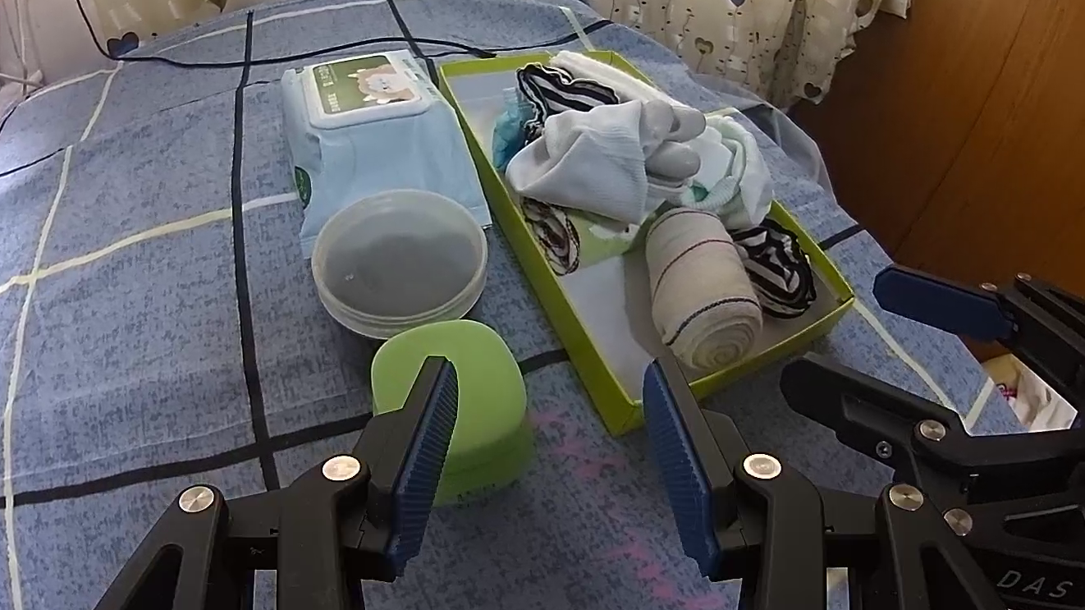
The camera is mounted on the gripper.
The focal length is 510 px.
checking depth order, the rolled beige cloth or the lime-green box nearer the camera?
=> That would be the rolled beige cloth.
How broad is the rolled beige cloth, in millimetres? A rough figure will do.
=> I'd say 47 millimetres.
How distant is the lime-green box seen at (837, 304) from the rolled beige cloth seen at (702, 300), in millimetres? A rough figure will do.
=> 106 millimetres
